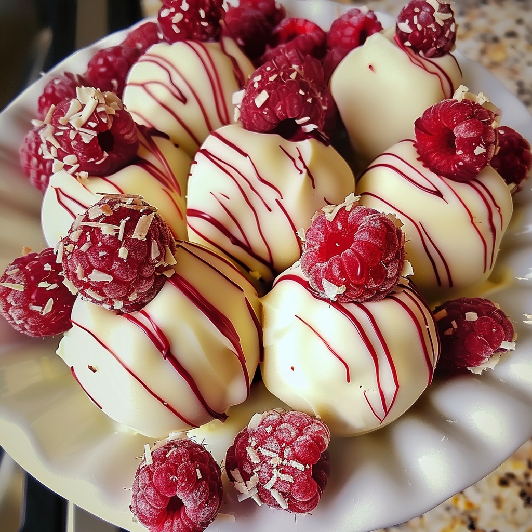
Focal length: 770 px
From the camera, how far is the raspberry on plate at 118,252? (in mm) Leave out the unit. 140
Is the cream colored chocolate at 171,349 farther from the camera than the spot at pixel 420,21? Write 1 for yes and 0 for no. 0
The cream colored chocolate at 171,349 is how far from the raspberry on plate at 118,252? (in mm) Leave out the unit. 22
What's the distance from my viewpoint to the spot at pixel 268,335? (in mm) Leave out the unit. 160
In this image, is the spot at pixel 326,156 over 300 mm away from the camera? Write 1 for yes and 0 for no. 0
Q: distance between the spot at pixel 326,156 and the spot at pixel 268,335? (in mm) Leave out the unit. 42
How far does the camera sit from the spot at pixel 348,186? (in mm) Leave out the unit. 176
